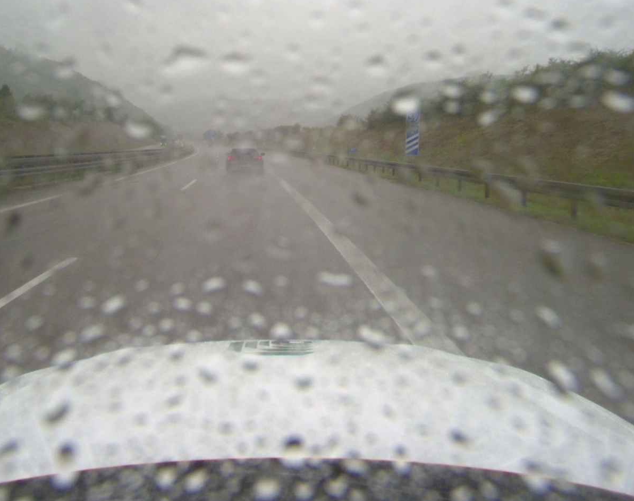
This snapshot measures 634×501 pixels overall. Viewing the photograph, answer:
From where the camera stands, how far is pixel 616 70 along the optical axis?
22.8m

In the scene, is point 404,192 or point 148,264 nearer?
point 148,264

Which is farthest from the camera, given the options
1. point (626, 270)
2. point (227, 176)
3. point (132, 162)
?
point (132, 162)

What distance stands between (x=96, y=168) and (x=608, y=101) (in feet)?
87.5

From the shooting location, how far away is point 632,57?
21734 millimetres

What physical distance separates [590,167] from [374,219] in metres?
10.7

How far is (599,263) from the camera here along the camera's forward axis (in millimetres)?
6894

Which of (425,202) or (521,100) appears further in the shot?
(521,100)

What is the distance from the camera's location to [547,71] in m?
27.1

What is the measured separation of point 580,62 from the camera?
83.3 feet

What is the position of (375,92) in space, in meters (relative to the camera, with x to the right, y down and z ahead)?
(2.83, -7.72, 24.84)

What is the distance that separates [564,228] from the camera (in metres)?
9.51

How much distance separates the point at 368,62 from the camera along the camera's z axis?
24.3m

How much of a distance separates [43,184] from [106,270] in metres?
17.9

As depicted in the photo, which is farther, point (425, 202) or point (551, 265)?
point (425, 202)

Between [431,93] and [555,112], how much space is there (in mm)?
6144

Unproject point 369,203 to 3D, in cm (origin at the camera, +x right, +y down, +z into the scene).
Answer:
(245, -240, 2582)

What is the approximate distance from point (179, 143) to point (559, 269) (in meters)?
73.4

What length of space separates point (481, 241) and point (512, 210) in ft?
39.6

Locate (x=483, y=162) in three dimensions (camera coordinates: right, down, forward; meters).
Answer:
(7.28, -3.96, 23.52)

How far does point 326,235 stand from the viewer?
355 inches

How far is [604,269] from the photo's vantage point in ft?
21.6

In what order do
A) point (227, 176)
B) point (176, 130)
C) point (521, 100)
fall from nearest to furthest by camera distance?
point (227, 176), point (521, 100), point (176, 130)
